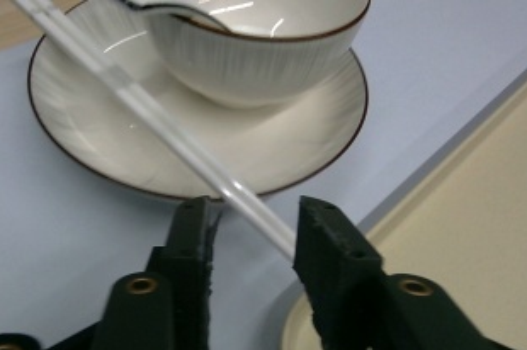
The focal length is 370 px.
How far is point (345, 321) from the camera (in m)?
0.076
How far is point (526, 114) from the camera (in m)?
0.249
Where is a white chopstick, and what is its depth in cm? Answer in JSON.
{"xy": [58, 26], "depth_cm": 20.3}
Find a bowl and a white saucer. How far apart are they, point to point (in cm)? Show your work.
Bowl: at (250, 65), depth ~ 15.7 cm
White saucer: at (276, 143), depth ~ 20.6 cm
Gap across the image ~ 3.1 cm
Depth gap = 20.6 - 15.7 = 4.9 cm
Straight-line distance = sqrt(gap across the image**2 + depth gap**2) = sqrt(3.1**2 + 4.9**2) = 5.8 cm
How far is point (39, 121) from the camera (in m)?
0.169
